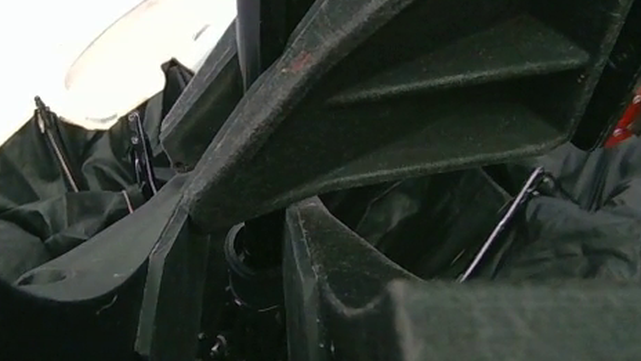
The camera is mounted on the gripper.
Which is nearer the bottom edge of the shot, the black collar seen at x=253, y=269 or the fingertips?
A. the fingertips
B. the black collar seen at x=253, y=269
B.
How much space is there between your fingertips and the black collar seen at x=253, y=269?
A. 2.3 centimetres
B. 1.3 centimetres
A.
